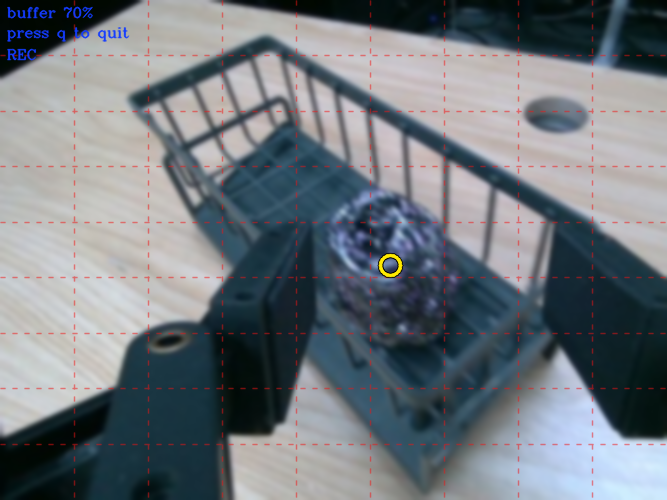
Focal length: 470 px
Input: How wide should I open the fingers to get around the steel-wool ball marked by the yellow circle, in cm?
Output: 5.1 centimetres
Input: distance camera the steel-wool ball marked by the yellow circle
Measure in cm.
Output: 16.6 centimetres
